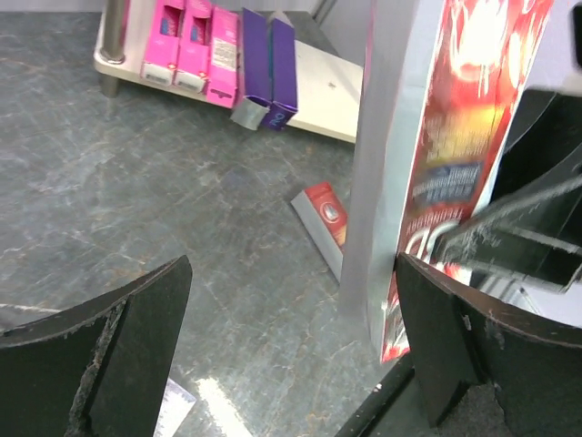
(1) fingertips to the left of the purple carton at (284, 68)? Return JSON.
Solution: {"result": false}
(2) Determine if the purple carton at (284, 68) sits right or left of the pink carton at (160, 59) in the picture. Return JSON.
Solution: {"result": "right"}
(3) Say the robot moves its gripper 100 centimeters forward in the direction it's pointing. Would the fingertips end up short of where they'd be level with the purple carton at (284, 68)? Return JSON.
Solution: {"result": false}
